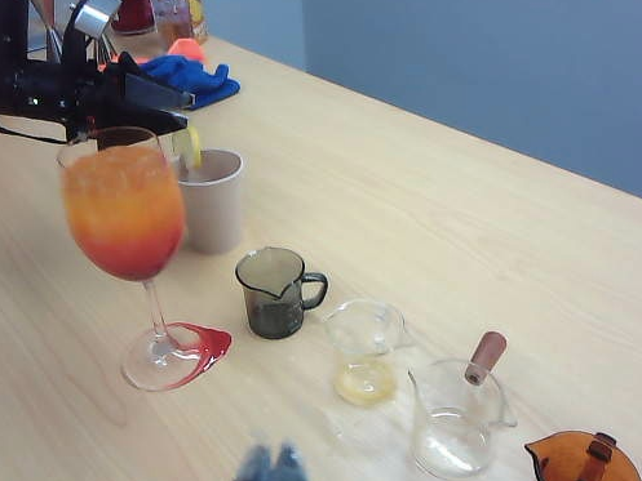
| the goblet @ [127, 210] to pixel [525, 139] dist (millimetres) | 1691 |
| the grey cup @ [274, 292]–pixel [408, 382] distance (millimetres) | 133 |
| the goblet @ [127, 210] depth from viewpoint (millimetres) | 383 |
